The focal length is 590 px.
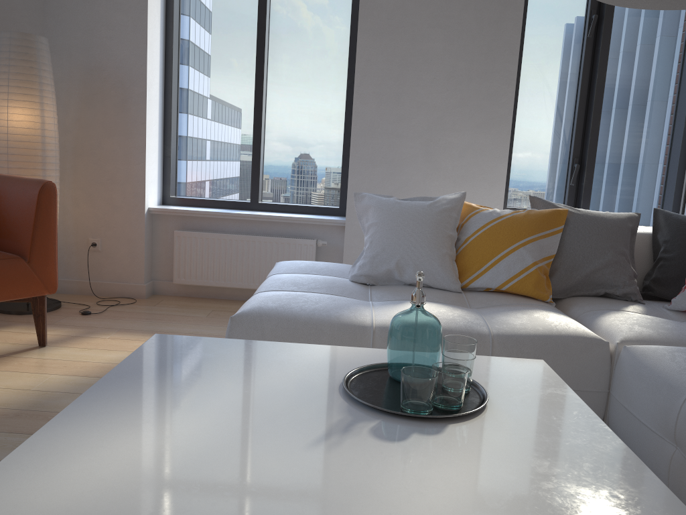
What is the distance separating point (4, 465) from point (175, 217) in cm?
319

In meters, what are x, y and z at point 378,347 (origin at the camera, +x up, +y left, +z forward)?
(-0.31, -0.12, 2.05)

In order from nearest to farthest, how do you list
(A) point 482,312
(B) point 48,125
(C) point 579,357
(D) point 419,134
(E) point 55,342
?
(C) point 579,357
(A) point 482,312
(E) point 55,342
(B) point 48,125
(D) point 419,134

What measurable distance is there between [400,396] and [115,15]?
334cm

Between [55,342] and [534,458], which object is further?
[55,342]

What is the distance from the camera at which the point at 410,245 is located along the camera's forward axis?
8.63 ft

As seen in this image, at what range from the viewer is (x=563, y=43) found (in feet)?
13.4

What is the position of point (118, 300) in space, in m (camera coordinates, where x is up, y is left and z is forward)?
(-0.28, 1.45, 3.83)

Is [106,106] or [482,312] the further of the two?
[106,106]

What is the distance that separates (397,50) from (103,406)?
306 centimetres

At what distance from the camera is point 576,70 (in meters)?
4.11

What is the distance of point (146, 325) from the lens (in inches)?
131

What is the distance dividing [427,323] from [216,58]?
3.36m

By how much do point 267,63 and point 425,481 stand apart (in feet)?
12.0

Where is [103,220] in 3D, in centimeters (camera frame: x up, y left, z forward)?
(24, 156, 387)

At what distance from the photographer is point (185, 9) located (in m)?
4.10

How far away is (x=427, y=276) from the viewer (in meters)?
2.62

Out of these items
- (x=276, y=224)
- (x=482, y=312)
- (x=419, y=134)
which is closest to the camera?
(x=482, y=312)

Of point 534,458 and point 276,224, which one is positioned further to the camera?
point 276,224

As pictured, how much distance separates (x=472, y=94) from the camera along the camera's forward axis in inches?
146

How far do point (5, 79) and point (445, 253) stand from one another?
2.52m

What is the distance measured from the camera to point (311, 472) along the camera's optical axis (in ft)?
3.18

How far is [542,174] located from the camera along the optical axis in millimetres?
4217
